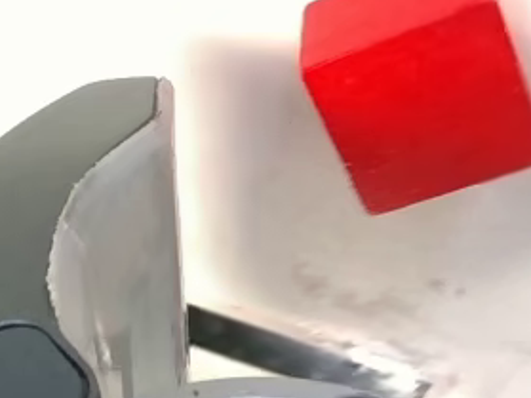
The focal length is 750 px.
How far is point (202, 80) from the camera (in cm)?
20.5
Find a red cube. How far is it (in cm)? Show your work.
Location: (425, 75)
Opposite edges: (322, 121), (515, 44)
Size in pixels = √((515 - 322)² + (121 - 44)²) = 208 px
Real size ≈ 4.0 cm
Depth = focal length × real size / size in pixels = 750 × 4.0 / 208 = 14.4 cm
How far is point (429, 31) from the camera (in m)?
0.145
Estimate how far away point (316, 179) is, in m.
0.214
